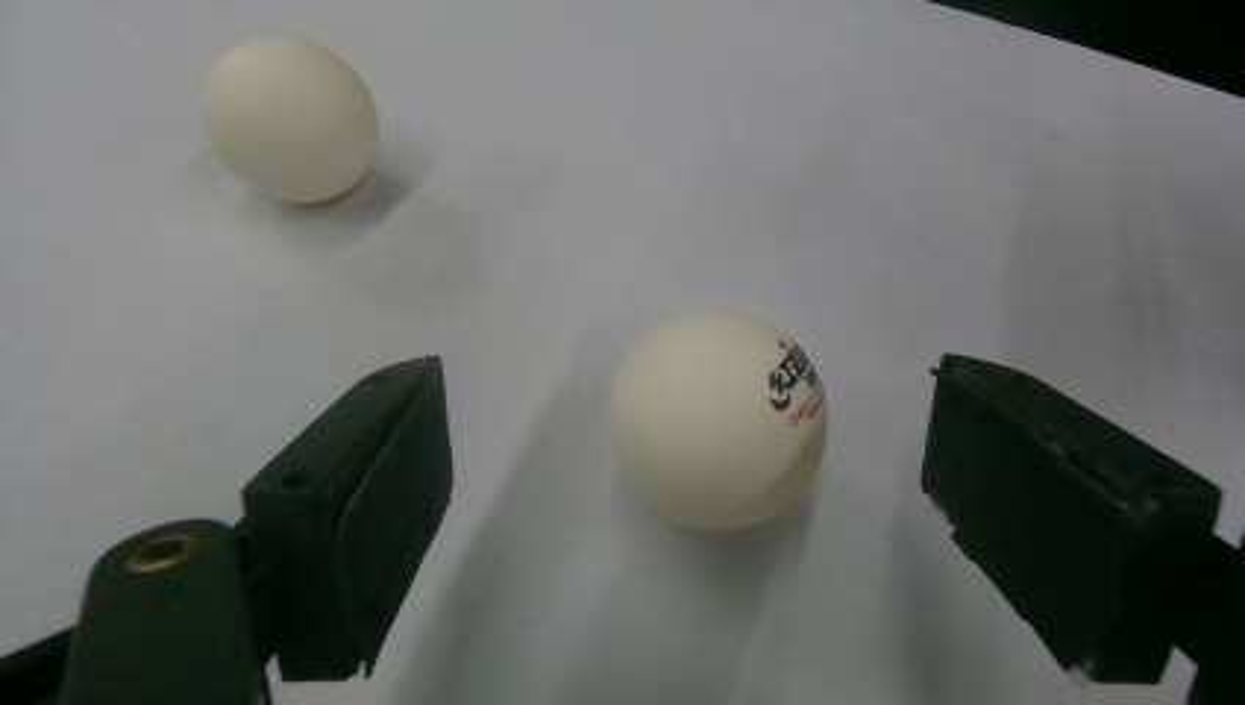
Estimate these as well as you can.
Q: How far back from the lens is the printed ball (centimeters)?
A: 10.0
Q: Judging by the image, how wide do you think the printed ball is (centimeters)?
A: 3.6
Q: I'd like the distance from the camera to the white table cover. Use centimeters.
A: 19.5
Q: Calculate the distance from the printed ball at pixel [720, 424] to the white table cover at pixel [618, 163]. Use centimeters.
A: 11.9
